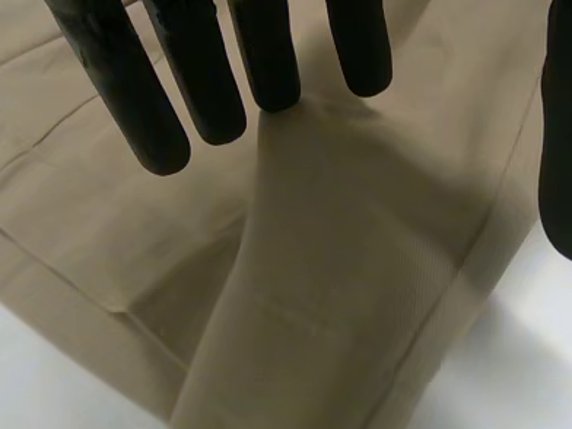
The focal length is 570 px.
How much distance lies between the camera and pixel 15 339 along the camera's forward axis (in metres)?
0.20

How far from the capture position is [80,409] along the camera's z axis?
0.18m

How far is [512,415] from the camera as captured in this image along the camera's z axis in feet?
0.52

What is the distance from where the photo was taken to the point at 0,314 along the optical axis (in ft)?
0.69

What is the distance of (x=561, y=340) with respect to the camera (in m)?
0.17

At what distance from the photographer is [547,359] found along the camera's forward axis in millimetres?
167
